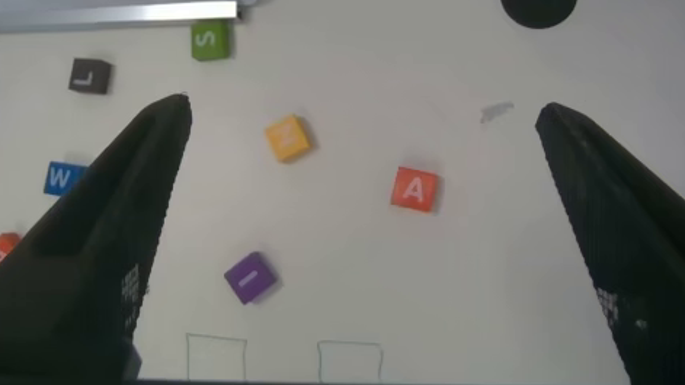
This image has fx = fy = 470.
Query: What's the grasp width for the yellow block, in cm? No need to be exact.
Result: 3 centimeters
